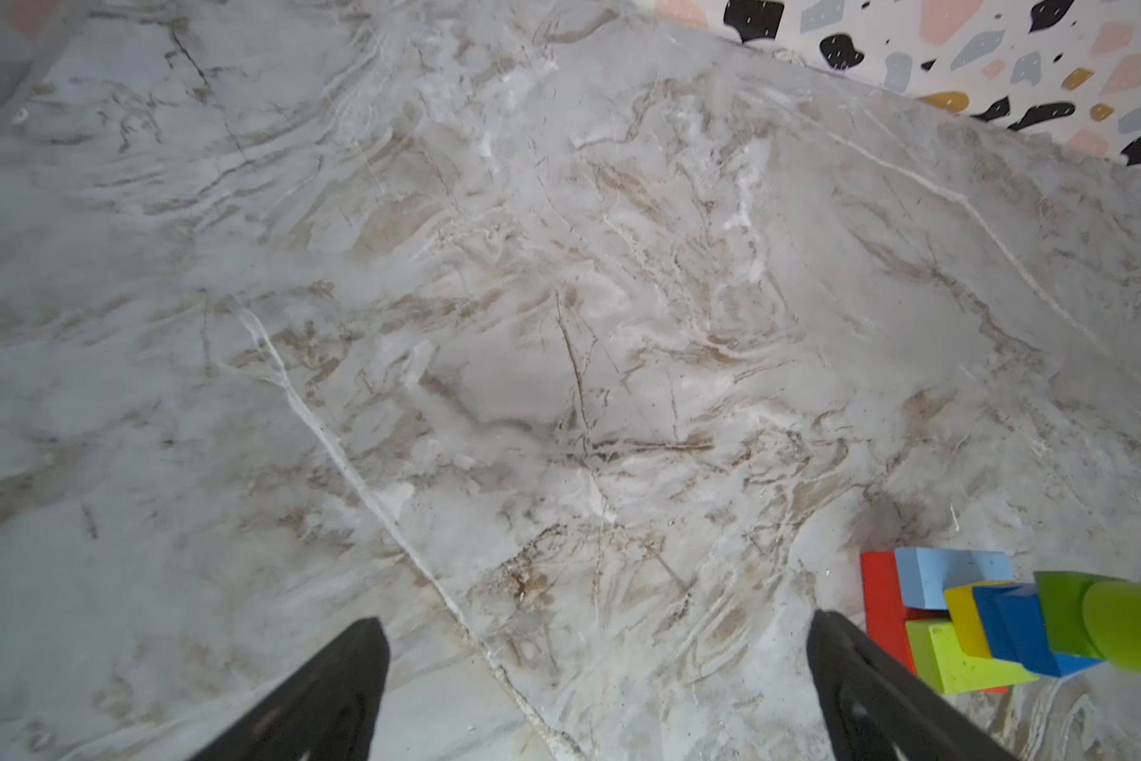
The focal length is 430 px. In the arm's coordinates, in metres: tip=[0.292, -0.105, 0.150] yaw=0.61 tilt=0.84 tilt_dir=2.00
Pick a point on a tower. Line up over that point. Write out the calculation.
Tower: at (987, 624)
Spot straight below the gripper: (542, 603)
Error right in the picture: about 0.207 m
Error up in the picture: about -0.009 m
Picture right, in the arm's axes = (cos(yaw), sin(yaw)) = (cos(0.61), sin(0.61)) = (0.820, 0.573)
Picture up, in the arm's axes = (-sin(yaw), cos(yaw)) = (-0.573, 0.820)
Move = error right * picture right + error up * picture up = 0.207 * (0.820, 0.573) + (-0.009) * (-0.573, 0.820) = (0.175, 0.111) m
Target = tip + move = (0.292, -0.105) + (0.175, 0.111) = (0.467, 0.006) m
Length of the move = sqrt(0.175^2 + 0.111^2) = 0.207 m
Lined up already (within 0.02 m)? 0.207 >= 0.02, so no
